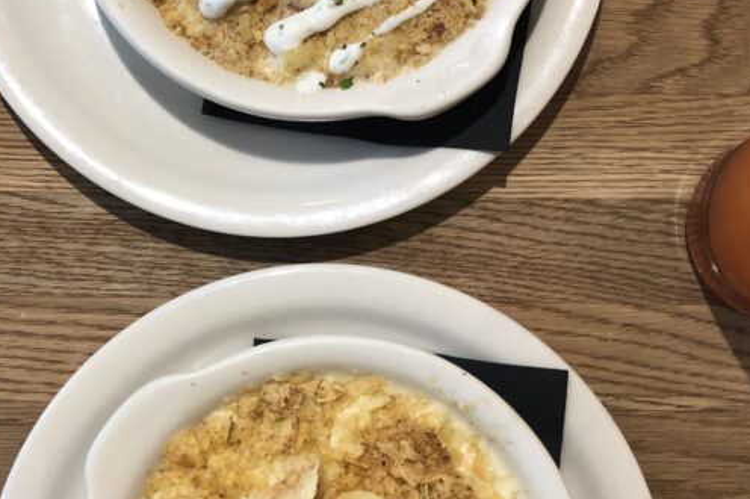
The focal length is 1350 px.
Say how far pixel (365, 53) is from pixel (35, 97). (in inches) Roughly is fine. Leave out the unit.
5
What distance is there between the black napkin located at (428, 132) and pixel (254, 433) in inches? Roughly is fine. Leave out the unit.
5
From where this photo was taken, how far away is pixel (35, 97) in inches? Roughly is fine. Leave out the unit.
21
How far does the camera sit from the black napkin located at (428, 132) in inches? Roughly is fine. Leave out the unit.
20
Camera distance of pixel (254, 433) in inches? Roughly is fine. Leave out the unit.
20
